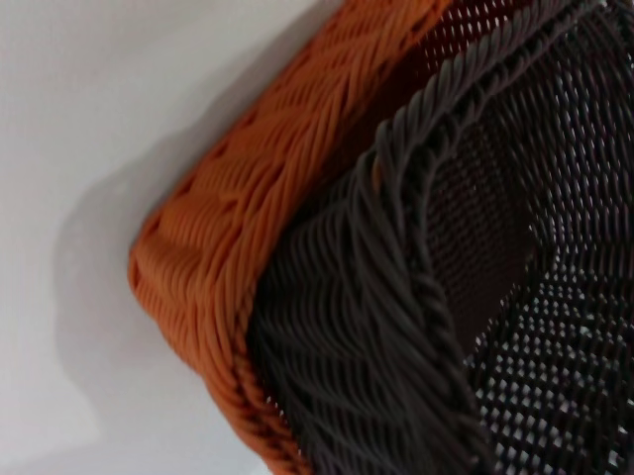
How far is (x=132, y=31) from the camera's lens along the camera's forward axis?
0.835 ft

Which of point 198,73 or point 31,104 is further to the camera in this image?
point 198,73

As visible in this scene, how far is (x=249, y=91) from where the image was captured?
0.313m

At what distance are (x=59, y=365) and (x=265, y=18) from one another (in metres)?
0.197

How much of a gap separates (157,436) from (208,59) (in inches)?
8.23

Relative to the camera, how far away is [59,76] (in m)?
0.239

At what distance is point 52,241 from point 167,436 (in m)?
0.146

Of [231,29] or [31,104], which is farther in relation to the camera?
[231,29]

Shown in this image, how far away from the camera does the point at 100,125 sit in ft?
0.851

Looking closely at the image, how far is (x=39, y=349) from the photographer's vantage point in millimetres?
271

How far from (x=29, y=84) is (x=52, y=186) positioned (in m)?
0.043

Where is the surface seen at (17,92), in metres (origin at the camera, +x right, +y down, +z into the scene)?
(-0.116, -0.056, 0.230)

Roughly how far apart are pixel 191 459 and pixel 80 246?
164 mm

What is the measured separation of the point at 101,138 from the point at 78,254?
5.4 cm

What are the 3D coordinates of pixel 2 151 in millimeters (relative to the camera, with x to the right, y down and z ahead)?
(-123, -33, 233)

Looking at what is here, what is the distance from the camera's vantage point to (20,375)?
267 mm

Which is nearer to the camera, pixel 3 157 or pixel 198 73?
pixel 3 157

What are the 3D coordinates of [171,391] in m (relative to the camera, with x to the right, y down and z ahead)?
(-0.086, 0.087, 0.343)

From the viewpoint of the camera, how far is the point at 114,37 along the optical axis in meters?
0.250

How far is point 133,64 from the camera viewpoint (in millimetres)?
261

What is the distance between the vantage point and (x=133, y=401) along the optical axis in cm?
32.3
